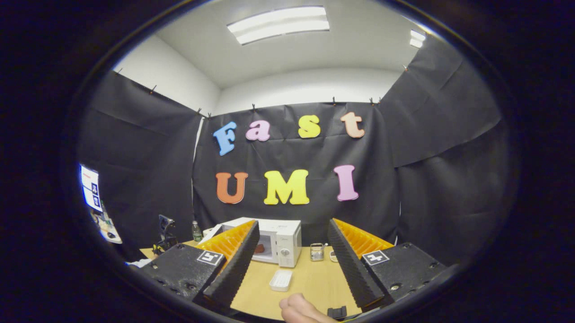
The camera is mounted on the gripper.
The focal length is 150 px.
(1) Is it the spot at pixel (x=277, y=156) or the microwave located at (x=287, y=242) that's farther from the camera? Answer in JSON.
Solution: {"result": "spot at pixel (x=277, y=156)"}
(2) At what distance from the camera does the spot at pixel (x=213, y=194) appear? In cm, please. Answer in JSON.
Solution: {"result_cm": 105.5}
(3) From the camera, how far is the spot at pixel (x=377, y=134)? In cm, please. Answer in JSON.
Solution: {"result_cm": 101.3}
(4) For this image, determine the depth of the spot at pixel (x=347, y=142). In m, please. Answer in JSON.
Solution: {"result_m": 1.073}
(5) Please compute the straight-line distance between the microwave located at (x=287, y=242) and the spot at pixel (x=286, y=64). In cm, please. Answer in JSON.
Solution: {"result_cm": 258.9}
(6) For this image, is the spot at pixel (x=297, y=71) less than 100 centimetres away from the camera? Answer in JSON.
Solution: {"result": false}
